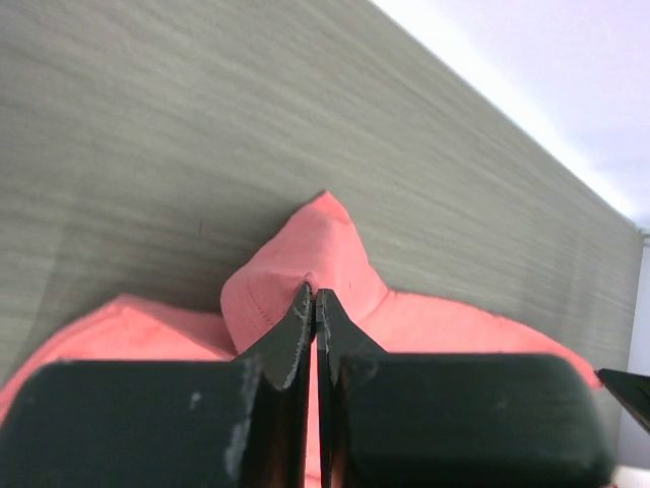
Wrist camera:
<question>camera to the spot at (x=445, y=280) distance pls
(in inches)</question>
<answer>15.6 in</answer>
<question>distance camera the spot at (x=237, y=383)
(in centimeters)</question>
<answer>3.4 cm</answer>
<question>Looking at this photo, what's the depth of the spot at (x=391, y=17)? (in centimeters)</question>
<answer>34.7 cm</answer>
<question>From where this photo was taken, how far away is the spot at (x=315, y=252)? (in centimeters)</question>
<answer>27.7 cm</answer>
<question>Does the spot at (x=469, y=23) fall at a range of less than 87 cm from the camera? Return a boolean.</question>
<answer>true</answer>
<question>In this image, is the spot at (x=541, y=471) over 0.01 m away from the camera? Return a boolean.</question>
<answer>true</answer>
